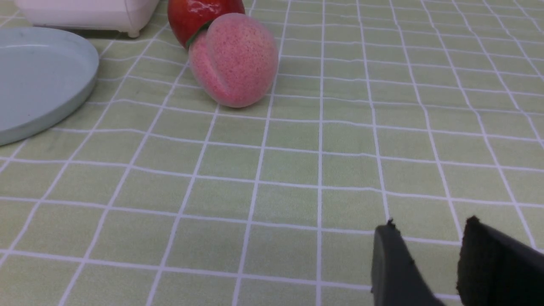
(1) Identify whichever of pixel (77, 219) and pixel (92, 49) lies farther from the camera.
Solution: pixel (92, 49)
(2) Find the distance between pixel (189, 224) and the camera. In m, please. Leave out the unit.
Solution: 0.26
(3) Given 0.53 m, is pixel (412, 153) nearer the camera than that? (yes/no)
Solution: Yes.
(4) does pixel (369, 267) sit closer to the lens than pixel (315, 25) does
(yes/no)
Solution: Yes.
